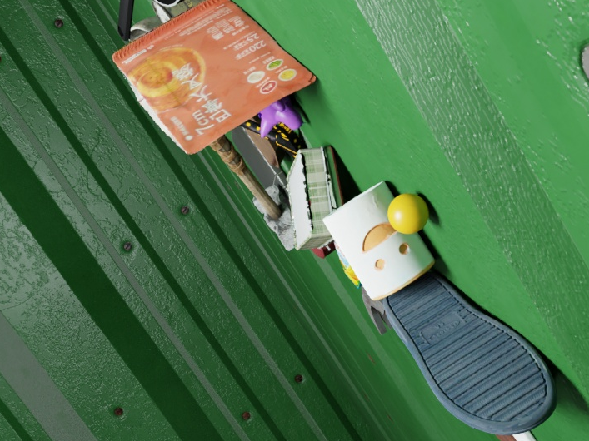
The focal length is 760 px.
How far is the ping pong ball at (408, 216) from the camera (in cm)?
75.0
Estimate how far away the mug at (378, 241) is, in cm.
83.2
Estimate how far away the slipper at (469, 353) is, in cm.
79.3
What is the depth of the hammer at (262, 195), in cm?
119.0
